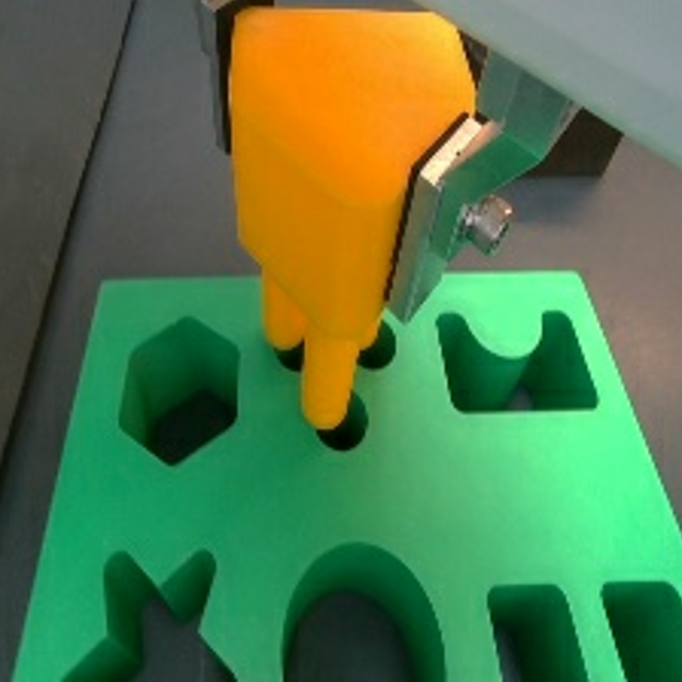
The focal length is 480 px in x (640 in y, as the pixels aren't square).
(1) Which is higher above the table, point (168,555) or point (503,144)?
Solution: point (503,144)
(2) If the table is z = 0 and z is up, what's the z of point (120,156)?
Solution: roughly 0.0 centimetres
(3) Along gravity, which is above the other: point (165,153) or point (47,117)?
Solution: point (47,117)
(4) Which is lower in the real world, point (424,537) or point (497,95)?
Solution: point (424,537)
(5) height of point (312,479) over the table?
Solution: roughly 4.9 centimetres
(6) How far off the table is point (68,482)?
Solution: roughly 4.9 centimetres
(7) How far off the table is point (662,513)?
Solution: roughly 4.9 centimetres
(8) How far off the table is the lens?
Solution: roughly 22.0 centimetres
